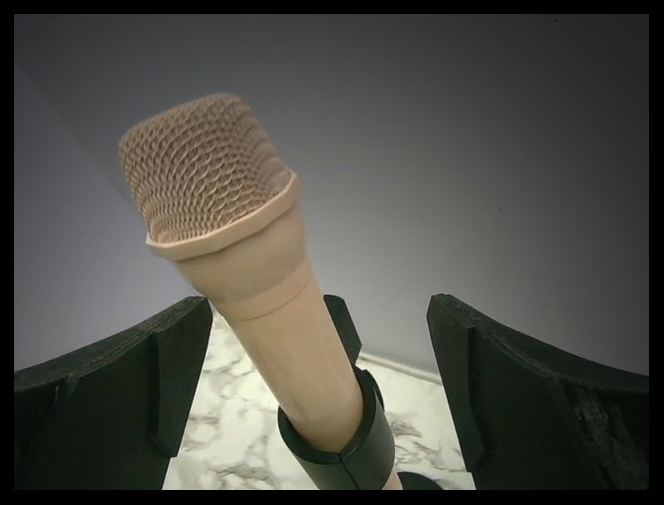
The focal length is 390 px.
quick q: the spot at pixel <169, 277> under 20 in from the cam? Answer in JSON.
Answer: {"value": false}
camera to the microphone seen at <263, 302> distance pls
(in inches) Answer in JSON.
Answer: {"value_in": 4.7}
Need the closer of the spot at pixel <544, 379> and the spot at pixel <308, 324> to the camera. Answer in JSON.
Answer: {"value": "spot at pixel <544, 379>"}
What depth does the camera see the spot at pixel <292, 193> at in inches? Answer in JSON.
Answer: {"value_in": 4.4}
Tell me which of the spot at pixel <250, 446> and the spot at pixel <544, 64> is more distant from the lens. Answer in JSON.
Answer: {"value": "spot at pixel <250, 446>"}
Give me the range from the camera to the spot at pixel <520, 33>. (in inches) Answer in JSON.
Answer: {"value_in": 8.8}
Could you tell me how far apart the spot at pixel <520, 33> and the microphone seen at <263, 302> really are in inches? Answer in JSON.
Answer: {"value_in": 8.6}
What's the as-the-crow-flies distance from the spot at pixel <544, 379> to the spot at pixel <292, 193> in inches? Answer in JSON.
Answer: {"value_in": 3.0}
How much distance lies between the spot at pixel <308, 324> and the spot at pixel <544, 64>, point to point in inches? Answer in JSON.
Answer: {"value_in": 8.4}
